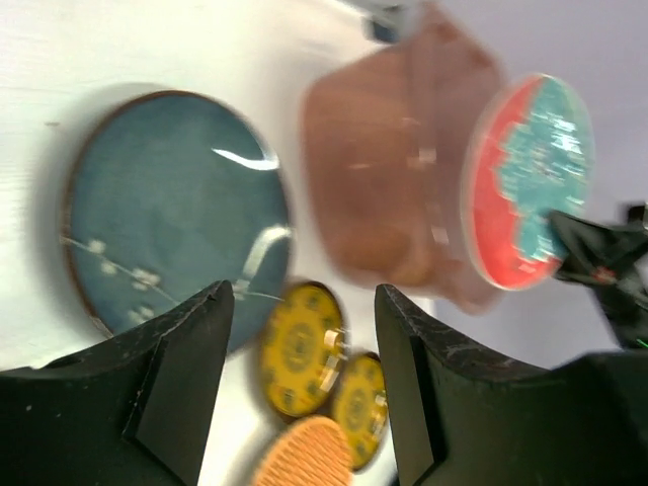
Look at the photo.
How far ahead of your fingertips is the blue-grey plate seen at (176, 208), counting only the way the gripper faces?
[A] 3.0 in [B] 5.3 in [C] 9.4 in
[B] 5.3 in
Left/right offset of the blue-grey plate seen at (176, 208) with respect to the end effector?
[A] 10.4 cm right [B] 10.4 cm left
[B] 10.4 cm left
